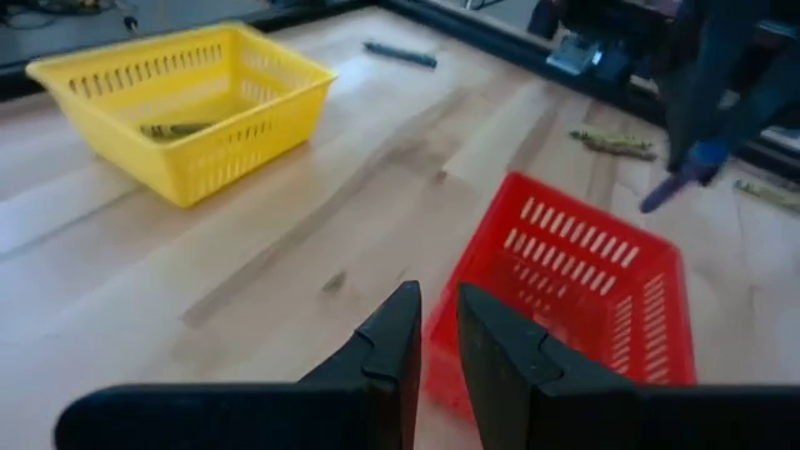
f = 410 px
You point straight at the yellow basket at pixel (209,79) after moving 0.169 metres to the left and 0.058 metres up.
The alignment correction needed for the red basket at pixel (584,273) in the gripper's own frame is 0.109 metres to the right and 0.063 metres down.
